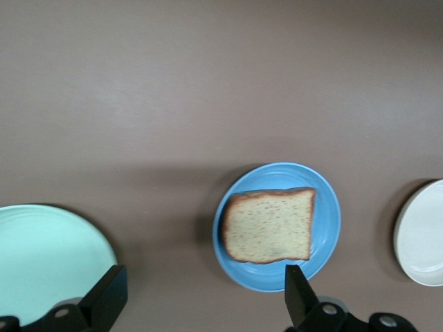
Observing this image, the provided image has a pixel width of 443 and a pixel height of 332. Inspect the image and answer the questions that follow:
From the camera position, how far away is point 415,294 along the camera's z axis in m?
0.50

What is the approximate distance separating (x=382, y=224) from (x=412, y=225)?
0.06 meters

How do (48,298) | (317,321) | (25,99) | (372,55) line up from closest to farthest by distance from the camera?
(317,321) → (25,99) → (48,298) → (372,55)

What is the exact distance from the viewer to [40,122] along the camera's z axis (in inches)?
12.83

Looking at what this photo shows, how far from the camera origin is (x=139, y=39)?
33.8cm

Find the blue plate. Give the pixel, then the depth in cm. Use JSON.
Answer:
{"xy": [328, 212], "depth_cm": 41.7}

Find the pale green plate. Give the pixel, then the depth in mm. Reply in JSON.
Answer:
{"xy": [42, 257], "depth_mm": 342}

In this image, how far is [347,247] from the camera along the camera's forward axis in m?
0.45

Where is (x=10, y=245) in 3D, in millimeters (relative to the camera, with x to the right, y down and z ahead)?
(-266, 95, 332)

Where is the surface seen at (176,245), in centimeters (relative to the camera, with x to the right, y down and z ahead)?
(-6.9, 11.0, 38.6)

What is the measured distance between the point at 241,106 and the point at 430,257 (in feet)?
1.48

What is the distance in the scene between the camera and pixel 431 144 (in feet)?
1.51

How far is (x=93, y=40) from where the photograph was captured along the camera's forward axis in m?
0.33

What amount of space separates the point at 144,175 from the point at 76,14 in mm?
211

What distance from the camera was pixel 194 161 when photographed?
375 mm

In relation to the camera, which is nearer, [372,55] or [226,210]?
[226,210]

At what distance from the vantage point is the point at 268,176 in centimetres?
38.9

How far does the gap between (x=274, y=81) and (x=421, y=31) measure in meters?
0.26

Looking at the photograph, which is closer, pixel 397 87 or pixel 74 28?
pixel 74 28
